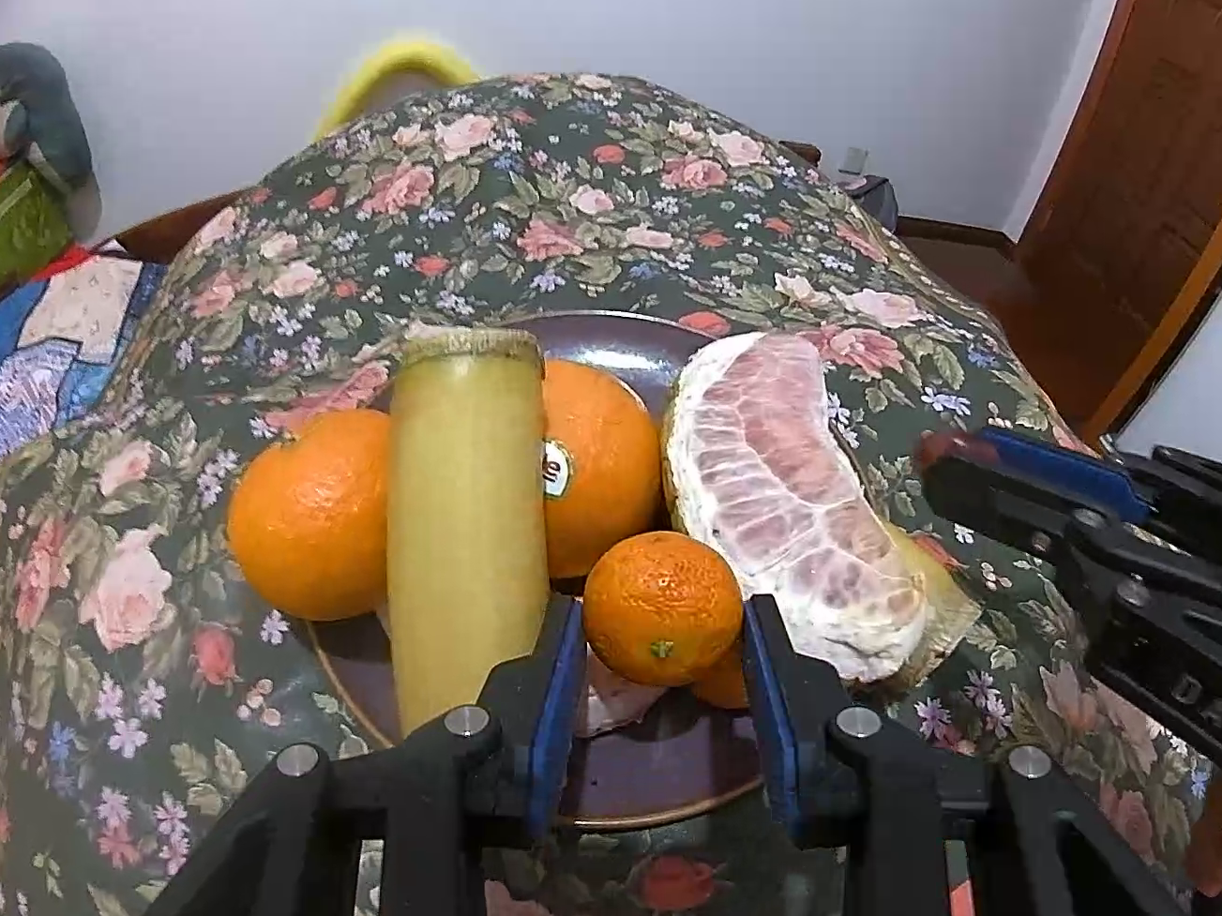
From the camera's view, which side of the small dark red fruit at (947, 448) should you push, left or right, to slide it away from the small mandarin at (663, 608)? Left.
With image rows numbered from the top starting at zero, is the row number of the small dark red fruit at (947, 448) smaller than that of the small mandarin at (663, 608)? Yes.
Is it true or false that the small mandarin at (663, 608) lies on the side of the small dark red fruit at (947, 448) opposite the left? False.
